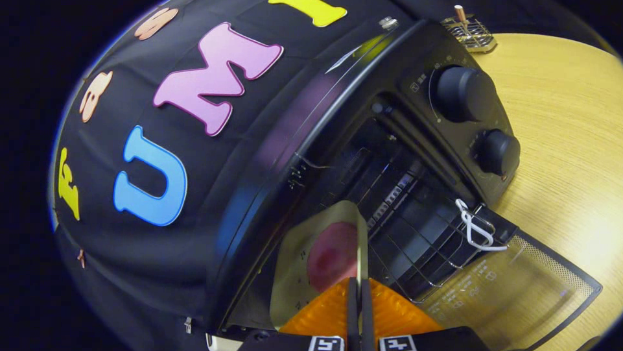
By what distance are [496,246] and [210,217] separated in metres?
0.74

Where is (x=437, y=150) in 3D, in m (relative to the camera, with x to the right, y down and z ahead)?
(0.070, -0.018, 0.105)

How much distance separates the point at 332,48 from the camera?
0.60 m

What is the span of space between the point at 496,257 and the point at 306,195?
0.18m

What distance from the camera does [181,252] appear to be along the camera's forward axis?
2.118 feet

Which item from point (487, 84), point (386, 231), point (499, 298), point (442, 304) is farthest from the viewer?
point (386, 231)

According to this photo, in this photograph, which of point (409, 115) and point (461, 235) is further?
point (461, 235)

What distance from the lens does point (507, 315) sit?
7.8 cm

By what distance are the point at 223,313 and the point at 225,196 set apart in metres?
0.57

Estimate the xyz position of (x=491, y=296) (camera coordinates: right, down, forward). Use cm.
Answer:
(15.2, 12.1, 10.5)

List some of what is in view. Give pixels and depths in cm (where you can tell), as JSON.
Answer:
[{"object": "black toaster oven", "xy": [351, 122], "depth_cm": 8.8}, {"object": "wooden table", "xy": [585, 148]}, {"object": "small wire holder", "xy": [469, 30]}]

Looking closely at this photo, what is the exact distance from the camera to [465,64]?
3.16 inches

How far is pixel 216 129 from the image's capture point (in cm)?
60.4

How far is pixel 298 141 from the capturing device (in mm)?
94

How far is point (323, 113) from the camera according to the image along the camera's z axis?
8.8cm

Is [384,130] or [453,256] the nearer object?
[384,130]

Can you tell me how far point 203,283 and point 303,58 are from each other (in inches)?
39.49

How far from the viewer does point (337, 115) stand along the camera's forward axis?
3.39 inches
